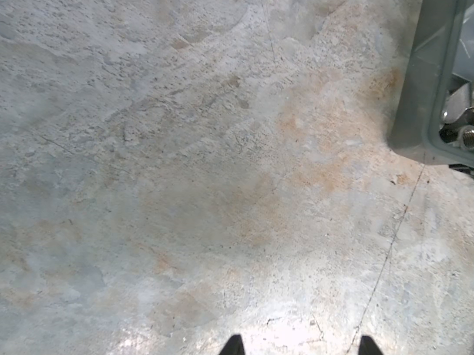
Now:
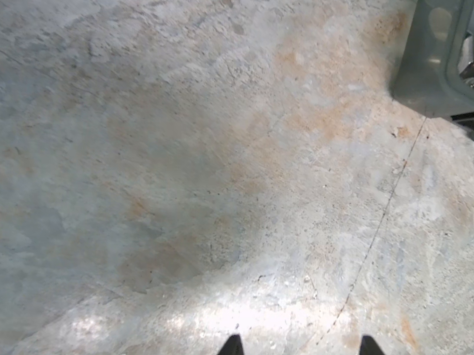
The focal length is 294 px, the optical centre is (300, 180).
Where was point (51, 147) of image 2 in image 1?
[94, 217]
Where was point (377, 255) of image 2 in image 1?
[381, 297]
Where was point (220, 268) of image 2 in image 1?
[232, 313]
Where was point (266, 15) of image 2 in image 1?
[268, 89]
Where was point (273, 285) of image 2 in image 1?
[281, 328]
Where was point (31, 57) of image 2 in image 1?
[80, 147]
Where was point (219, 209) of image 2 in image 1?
[231, 261]
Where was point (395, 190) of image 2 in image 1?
[396, 234]
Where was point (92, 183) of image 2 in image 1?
[126, 244]
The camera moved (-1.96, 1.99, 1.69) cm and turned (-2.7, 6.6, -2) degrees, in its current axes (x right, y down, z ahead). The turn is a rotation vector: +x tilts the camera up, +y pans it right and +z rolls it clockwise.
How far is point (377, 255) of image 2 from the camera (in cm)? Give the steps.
Same point in image 1: (381, 297)
Lens distortion: small, but non-square pixels can throw off triangulation
Estimated depth ≈ 18.2 cm
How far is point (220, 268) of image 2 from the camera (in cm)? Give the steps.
Same point in image 1: (232, 313)
Lens distortion: small, but non-square pixels can throw off triangulation
Estimated depth ≈ 14.9 cm
